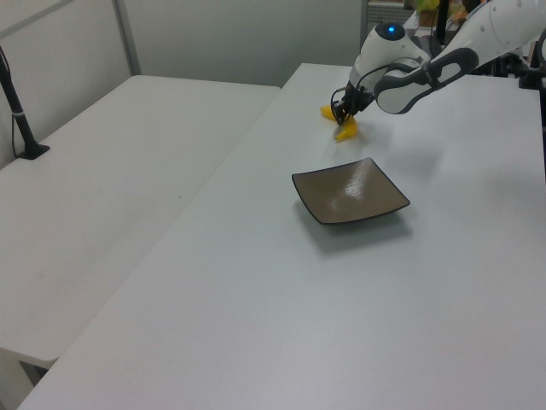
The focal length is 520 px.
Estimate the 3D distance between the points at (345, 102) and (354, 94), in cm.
4.8
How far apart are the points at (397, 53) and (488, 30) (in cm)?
23.6
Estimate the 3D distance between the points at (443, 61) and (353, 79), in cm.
28.8
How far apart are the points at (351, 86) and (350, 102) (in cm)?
6.0
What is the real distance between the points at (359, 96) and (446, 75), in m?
0.302
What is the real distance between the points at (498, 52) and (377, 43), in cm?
27.4
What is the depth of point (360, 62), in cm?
130.4
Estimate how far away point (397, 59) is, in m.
1.255
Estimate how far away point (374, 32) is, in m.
1.230
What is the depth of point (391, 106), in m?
1.223
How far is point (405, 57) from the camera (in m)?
1.241
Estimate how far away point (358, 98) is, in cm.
139.3
